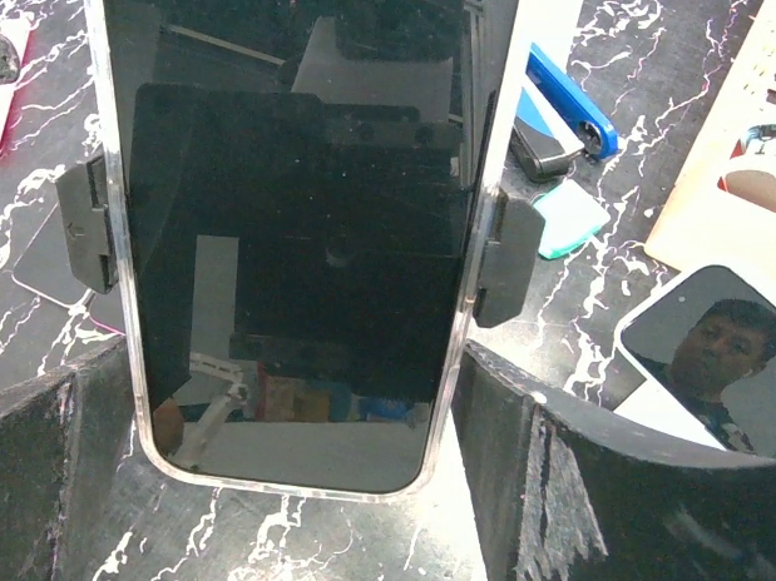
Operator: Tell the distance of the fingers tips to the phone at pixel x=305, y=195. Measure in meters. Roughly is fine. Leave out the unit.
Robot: 0.06
